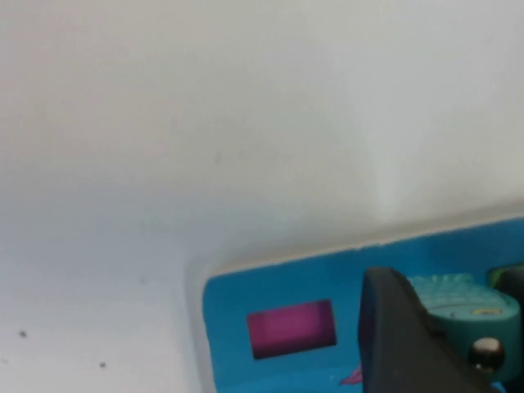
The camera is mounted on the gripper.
the flat magenta rectangle breadth (millimetres):
12
the flat magenta rectangle longest dimension (millimetres):
23
